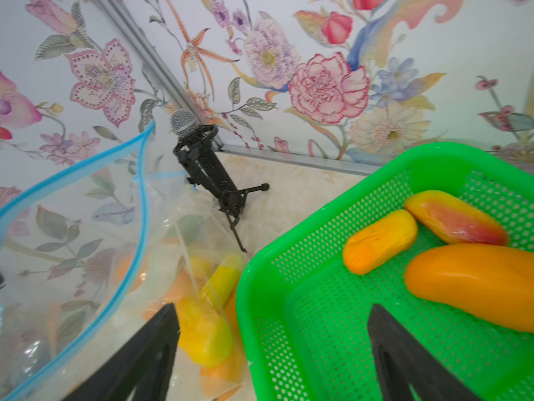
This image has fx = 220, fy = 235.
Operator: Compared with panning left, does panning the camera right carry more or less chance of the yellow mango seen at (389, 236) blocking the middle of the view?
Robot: more
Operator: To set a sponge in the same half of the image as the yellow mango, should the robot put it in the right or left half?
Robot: right
